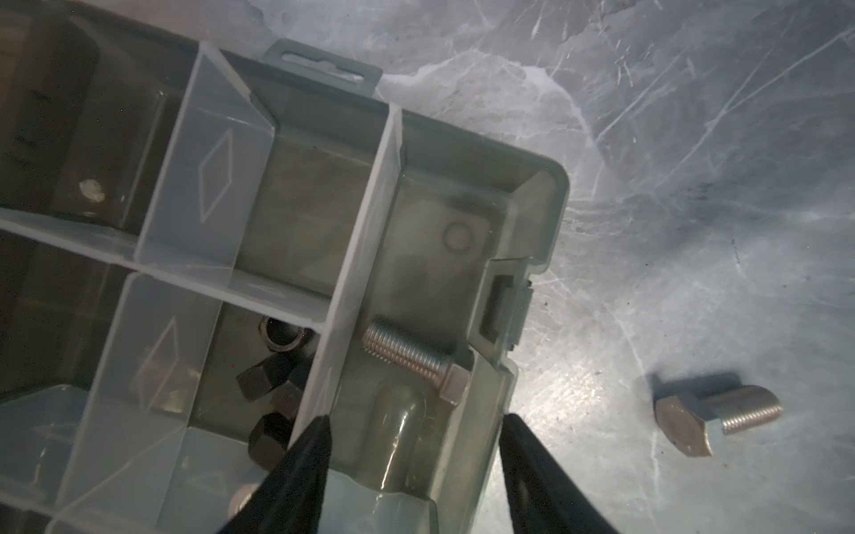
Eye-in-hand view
If I pad the canvas so the black nut near (286, 397) ends up centred, which side needs no padding, left or right? right
Seen from the camera, which direction should I sweep my arm to get from the silver screw near (696, 423) over to the black nut near (286, 397): right or left? left
Relative to the silver screw near (696, 423), is a rightward gripper move in the camera view a move toward or away from it? toward
